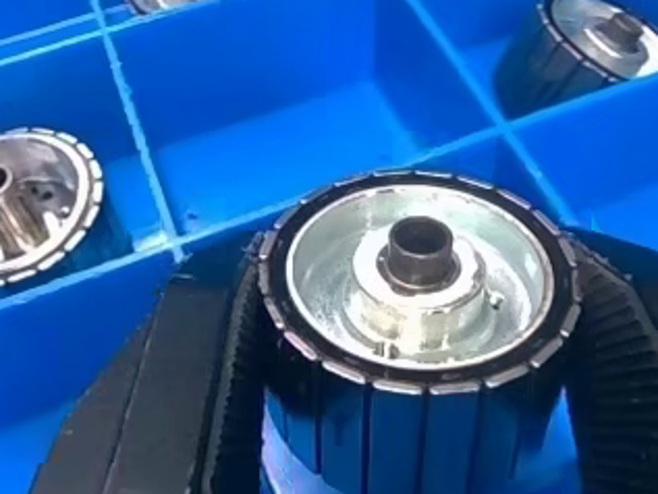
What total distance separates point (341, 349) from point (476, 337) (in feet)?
0.046

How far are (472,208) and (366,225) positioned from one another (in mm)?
13

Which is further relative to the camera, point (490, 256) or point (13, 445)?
point (13, 445)

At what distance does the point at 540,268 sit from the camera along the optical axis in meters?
0.088

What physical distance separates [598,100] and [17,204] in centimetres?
9.6

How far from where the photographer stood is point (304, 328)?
83 millimetres

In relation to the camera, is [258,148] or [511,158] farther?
[258,148]

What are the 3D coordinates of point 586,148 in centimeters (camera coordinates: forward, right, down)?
(14.0, 4.4, -1.7)

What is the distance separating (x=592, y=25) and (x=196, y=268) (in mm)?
104

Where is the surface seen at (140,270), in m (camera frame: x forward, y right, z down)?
(0.119, -0.027, 0.003)

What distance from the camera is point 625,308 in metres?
0.077

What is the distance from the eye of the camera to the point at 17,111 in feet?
0.471

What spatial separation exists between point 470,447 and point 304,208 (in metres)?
0.031

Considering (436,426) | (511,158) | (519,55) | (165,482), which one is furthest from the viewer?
(519,55)

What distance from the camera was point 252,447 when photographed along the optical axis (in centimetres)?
8.0

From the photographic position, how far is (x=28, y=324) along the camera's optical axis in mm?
118

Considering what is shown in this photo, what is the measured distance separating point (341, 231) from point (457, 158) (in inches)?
1.75

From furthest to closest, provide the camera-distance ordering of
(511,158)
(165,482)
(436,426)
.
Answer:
1. (511,158)
2. (436,426)
3. (165,482)

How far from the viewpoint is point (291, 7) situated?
0.149 metres

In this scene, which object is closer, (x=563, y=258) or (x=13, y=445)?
(x=563, y=258)

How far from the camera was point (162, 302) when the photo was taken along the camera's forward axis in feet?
0.260

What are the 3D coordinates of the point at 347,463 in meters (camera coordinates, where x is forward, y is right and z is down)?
(0.090, 0.002, 0.023)

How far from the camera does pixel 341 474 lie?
0.302ft
